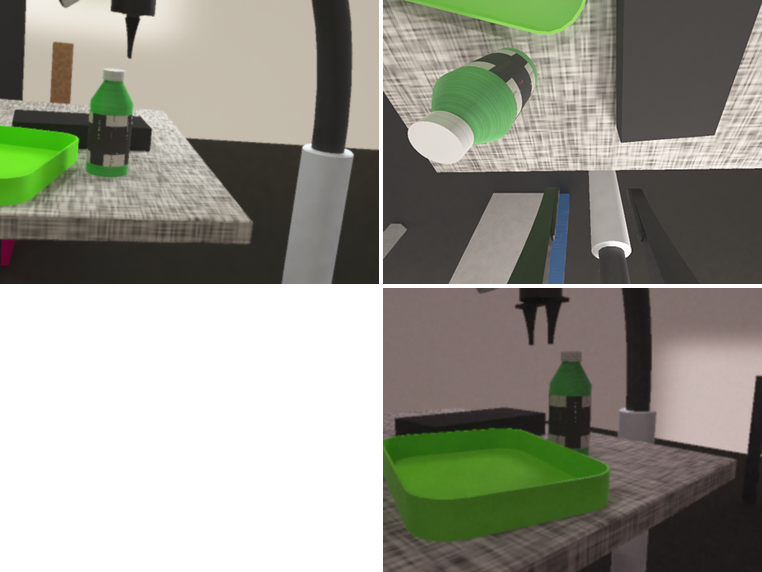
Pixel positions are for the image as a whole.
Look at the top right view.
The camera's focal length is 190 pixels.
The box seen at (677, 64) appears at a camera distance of 17.2 centimetres.
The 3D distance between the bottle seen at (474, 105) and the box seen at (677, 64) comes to 17.6 centimetres.
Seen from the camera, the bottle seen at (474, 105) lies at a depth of 12.0 centimetres.
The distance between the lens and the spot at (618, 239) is 40.7 centimetres.
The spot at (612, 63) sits 21.1 centimetres from the camera.
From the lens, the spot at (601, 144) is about 27.7 centimetres away.
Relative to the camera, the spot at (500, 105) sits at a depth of 13.3 centimetres.
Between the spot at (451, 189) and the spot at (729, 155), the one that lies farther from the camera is the spot at (451, 189).
